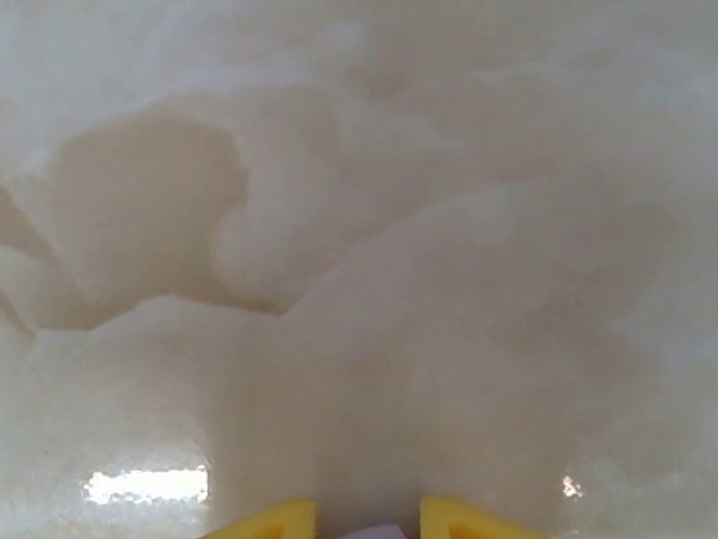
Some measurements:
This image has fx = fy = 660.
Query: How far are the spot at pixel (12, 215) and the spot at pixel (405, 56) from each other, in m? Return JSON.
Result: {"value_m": 0.054}
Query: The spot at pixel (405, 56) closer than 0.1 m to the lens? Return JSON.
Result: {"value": true}
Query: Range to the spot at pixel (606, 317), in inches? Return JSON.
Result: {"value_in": 3.4}
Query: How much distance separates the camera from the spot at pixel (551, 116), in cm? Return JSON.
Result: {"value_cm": 8.1}
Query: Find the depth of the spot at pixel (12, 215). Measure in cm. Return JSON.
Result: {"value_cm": 8.6}
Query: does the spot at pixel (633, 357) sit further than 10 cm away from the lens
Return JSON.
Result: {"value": false}
